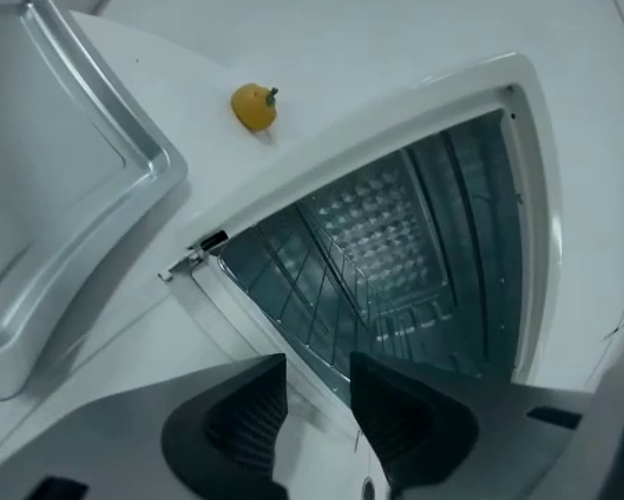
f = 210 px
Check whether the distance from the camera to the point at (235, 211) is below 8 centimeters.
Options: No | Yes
No
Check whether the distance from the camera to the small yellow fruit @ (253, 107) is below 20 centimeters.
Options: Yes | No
No
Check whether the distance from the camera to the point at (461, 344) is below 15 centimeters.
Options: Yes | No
No
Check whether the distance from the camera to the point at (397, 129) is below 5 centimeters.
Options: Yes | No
No
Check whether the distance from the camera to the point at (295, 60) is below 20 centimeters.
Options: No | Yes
No
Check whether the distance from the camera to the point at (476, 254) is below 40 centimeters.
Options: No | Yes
Yes
